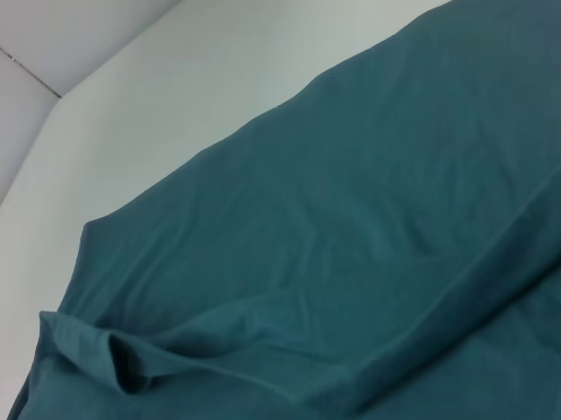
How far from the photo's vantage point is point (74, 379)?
21.93 inches

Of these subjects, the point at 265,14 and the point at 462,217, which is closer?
the point at 462,217

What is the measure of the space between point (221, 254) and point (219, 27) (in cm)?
41.8

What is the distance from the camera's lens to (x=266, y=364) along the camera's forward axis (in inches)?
15.73

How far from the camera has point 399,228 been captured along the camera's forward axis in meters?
0.39

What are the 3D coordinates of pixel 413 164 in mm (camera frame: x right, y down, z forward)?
(81, -28, 418)

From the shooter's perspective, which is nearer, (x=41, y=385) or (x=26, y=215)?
(x=41, y=385)

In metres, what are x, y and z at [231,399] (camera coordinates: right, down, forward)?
(-0.029, 0.113, 0.405)

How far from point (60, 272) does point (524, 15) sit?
524 mm

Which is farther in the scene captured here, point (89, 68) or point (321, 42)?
point (89, 68)

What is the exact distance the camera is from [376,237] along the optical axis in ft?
1.31

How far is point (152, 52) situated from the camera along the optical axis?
1.00 metres

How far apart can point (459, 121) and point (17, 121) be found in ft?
3.07

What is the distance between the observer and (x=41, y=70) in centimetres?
119.4

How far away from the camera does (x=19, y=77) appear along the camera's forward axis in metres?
1.19

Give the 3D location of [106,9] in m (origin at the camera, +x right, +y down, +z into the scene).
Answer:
(-0.264, -0.305, 1.066)

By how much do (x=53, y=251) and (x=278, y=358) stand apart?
0.47m

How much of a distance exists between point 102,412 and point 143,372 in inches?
2.22

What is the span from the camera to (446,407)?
0.973 ft

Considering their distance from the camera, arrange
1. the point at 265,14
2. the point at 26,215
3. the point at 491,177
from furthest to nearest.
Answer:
1. the point at 26,215
2. the point at 265,14
3. the point at 491,177

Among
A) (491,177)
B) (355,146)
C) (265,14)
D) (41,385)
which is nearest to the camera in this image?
(491,177)

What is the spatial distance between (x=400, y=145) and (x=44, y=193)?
659 mm

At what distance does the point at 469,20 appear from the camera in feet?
1.54
